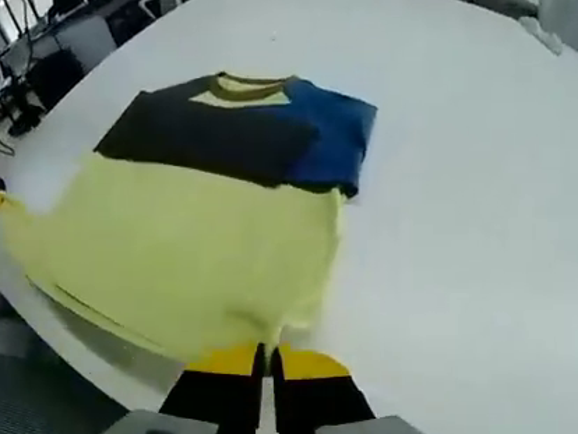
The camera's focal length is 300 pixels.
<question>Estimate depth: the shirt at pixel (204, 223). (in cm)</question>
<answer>Somewhere near 27.3 cm.</answer>
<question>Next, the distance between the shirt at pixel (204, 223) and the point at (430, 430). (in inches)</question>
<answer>Somewhere around 10.6 in.</answer>
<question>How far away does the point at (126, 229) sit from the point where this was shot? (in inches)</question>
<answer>Roughly 10.9 in from the viewpoint.</answer>
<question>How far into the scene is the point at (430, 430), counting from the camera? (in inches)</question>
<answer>6.2 in or so.</answer>
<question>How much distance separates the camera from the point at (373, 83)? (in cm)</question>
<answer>It's roughly 38.1 cm from the lens.</answer>
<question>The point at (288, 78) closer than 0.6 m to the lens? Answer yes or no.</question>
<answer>Yes.</answer>
